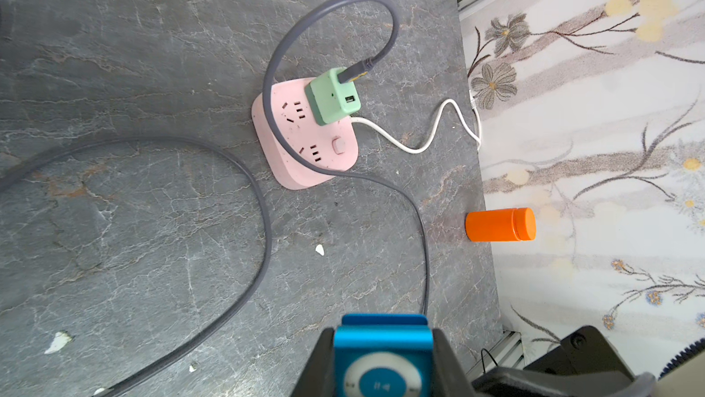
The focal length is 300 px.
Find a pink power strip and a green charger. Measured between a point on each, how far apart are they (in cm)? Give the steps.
Pink power strip: at (327, 144), depth: about 31.0 cm
Green charger: at (333, 97), depth: about 27.3 cm
Gap across the image: about 3.8 cm
Depth gap = 31.0 - 27.3 = 3.7 cm
Distance = sqrt(gap across the image^2 + depth gap^2) = sqrt(3.8^2 + 3.7^2) = 5.3 cm
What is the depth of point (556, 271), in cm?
61.9
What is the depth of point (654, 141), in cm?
51.7
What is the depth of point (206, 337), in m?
0.228
